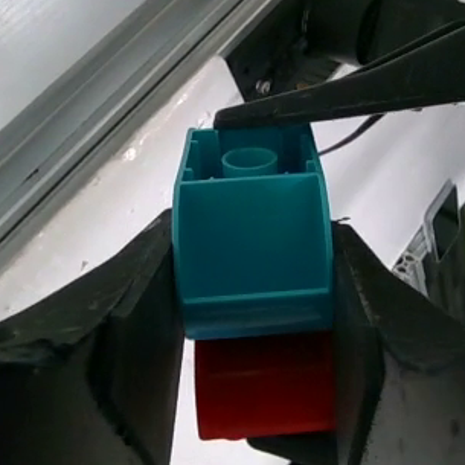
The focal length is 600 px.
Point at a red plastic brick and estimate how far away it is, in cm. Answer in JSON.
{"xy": [261, 386], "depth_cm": 12.9}
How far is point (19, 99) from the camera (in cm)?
33.4
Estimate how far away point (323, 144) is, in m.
0.592
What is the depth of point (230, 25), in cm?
44.7
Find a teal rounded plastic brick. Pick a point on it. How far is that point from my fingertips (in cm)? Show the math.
Where the fingertips would meet: pixel (259, 229), depth ≈ 14.9 cm
Teal rounded plastic brick: pixel (250, 217), depth ≈ 12.5 cm
Ahead = object depth - fingertip depth = 12.5 - 14.9 = -2.4 cm
Right of the fingertips ≈ -0.1 cm
Down from the fingertips ≈ -0.5 cm
Straight-line distance = sqrt(ahead^2 + right^2 + down^2) = sqrt((-2.4)^2 + (-0.1)^2 + (-0.5)^2) = 2.5 cm
